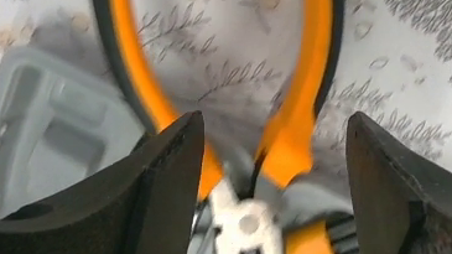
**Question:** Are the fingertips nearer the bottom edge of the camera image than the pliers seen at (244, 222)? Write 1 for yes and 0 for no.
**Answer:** 0

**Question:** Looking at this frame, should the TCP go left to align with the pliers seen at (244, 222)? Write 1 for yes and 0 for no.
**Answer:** 1

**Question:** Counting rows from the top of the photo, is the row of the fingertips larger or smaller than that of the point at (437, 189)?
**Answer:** smaller

